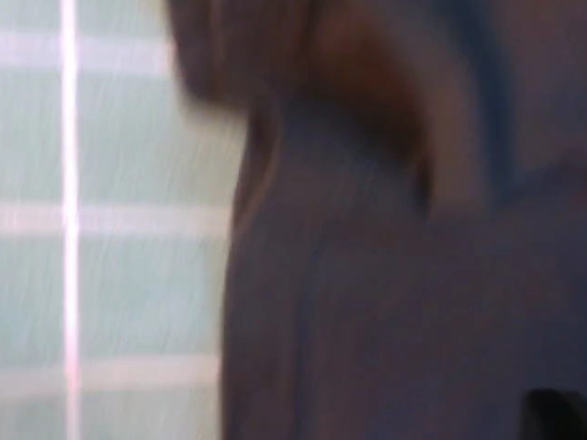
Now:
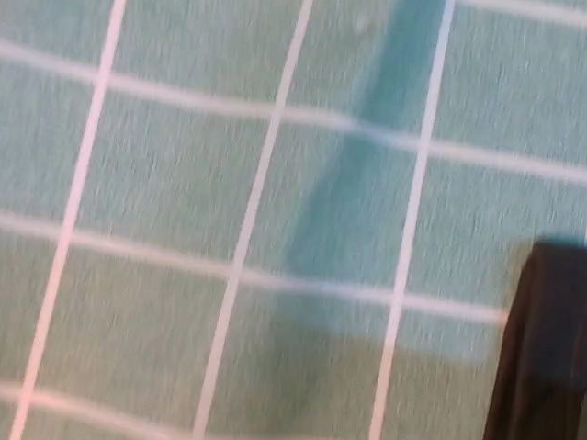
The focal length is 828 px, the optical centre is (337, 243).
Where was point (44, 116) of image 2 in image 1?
out of view
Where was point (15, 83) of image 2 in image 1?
out of view
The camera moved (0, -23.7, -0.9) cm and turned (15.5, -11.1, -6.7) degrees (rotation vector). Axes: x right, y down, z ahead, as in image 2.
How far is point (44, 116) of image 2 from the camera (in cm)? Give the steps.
Same point in image 1: out of view, so can't triangulate
Depth by eye ~ 20.0 cm
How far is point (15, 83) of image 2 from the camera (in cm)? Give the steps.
Same point in image 1: out of view, so can't triangulate
Depth by eye ~ 19.9 cm
